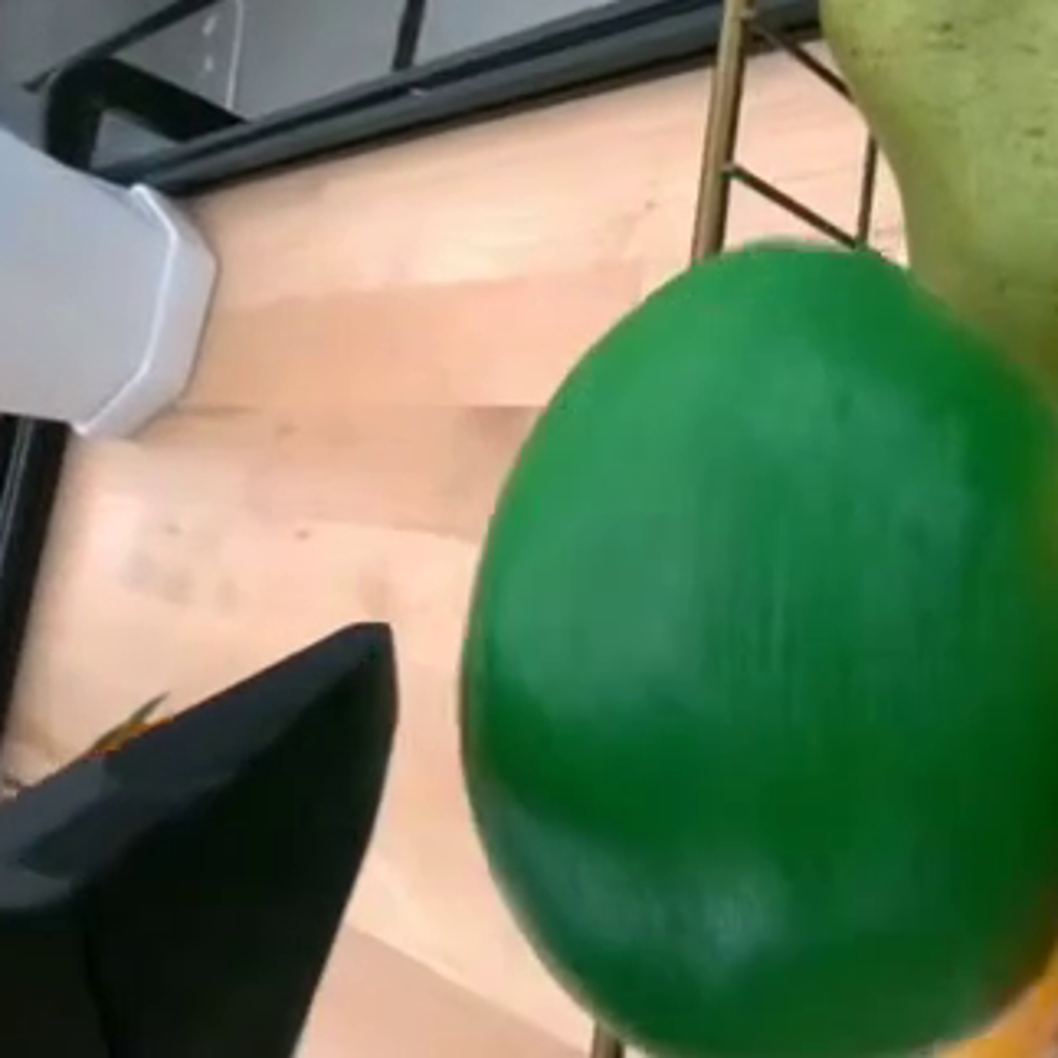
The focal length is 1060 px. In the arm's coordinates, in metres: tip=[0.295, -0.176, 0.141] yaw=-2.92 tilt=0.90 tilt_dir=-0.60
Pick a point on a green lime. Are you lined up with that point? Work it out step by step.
Green lime: pixel (794, 656)
Where the gripper would land, going straight down: (751, 660)
Gap right in the picture ≈ 0.017 m
Gap up in the picture ≈ -0.002 m
Picture right, in the arm's axes = (cos(yaw), sin(yaw)) = (cos(-2.92), sin(-2.92)) = (-0.976, -0.220)
Picture up, in the arm's axes = (-sin(yaw), cos(yaw)) = (0.220, -0.976)
Move = gap right * picture right + gap up * picture up = 0.017 * (-0.976, -0.220) + (-0.002) * (0.220, -0.976) = (-0.017, -0.002) m
Target = tip + move = (0.295, -0.176) + (-0.017, -0.002) = (0.278, -0.178) m
Length of the move = sqrt((-0.017)^2 + (-0.002)^2) = 0.017 m
Lined up (within 0.02 m)? 0.017 < 0.02, so yes
